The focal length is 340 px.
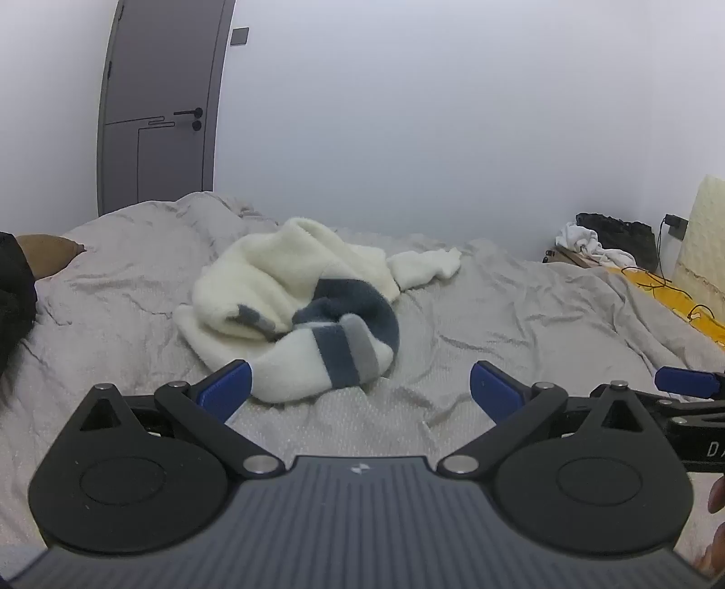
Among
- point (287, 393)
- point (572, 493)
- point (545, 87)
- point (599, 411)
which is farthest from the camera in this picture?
point (545, 87)

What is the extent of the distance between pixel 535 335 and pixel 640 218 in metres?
1.240

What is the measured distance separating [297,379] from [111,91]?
2228 mm

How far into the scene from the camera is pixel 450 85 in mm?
1148

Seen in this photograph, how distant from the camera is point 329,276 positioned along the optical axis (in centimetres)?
42.3

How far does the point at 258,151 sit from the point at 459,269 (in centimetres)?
110.8

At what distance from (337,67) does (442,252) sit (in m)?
0.999

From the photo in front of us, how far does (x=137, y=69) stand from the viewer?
1291mm

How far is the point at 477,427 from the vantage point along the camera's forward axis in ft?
1.064

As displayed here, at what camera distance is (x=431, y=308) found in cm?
56.3

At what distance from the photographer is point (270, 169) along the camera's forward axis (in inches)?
55.34

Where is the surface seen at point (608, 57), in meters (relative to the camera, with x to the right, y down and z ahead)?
(1.086, -1.018, 0.912)

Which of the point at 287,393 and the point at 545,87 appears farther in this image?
the point at 545,87

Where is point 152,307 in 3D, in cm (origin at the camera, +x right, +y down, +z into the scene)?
(-33.0, 3.2, 45.5)

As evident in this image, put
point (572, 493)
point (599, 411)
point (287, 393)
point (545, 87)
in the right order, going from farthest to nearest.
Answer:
point (545, 87) > point (287, 393) > point (599, 411) > point (572, 493)

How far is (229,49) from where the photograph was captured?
1.212 metres

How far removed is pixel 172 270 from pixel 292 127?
100.4cm

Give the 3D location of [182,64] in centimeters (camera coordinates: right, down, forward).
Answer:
(-92.8, -114.9, 126.2)

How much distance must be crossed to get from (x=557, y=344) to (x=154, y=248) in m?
0.841

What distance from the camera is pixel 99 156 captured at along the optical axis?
5.032 feet

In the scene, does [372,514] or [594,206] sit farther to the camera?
[594,206]

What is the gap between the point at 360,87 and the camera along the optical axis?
3.985 feet

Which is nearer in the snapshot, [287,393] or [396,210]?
[287,393]
